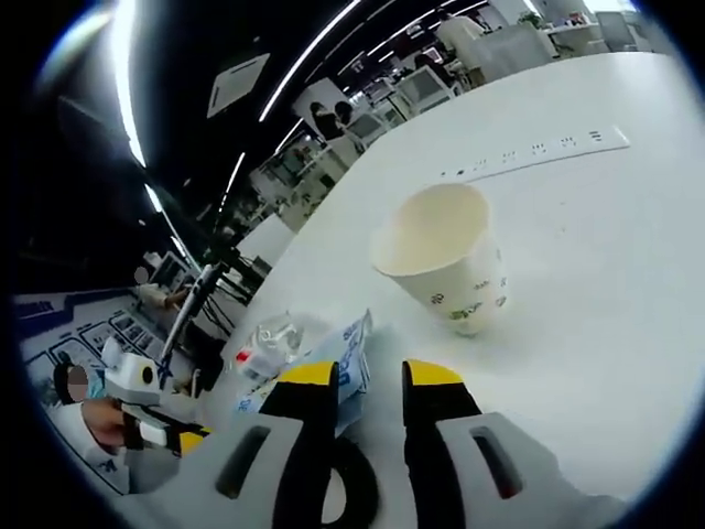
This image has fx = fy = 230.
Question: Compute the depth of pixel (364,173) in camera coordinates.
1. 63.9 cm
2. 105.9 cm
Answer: 1. 63.9 cm

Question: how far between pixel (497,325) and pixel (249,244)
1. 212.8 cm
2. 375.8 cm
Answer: 1. 212.8 cm

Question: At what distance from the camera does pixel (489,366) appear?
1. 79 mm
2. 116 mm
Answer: 2. 116 mm

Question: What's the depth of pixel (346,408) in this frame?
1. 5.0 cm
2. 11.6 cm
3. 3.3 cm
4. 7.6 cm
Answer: 2. 11.6 cm

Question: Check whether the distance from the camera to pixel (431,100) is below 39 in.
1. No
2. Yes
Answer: 1. No

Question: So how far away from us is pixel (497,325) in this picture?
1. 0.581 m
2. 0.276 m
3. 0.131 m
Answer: 3. 0.131 m

